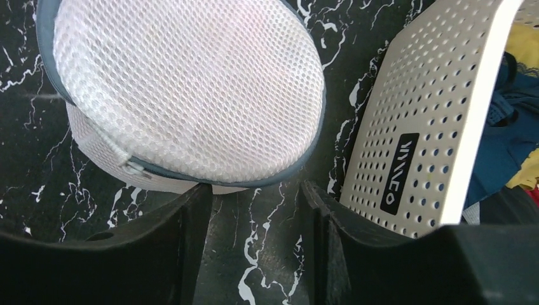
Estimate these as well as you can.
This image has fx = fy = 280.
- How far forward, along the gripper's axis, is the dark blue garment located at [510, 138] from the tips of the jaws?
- 9.1 cm
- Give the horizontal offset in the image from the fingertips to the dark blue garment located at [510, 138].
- right: 23.8 cm
